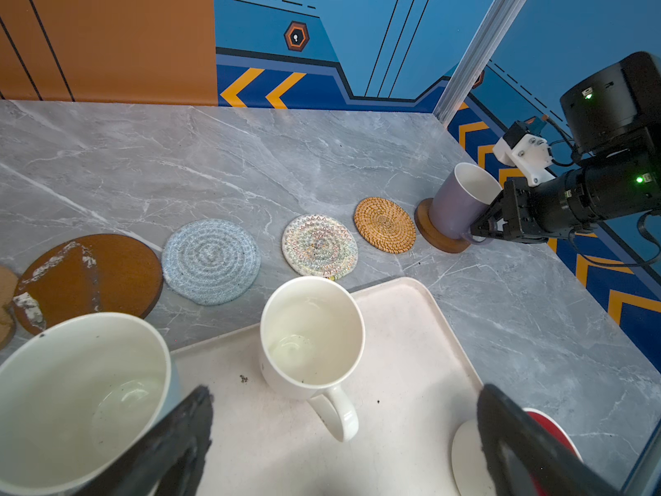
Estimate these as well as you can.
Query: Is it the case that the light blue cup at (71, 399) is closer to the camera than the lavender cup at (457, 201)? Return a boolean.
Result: True
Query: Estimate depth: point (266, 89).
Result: Roughly 54.1cm
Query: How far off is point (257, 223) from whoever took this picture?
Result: Roughly 38.4cm
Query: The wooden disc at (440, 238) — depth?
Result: Roughly 45.1cm
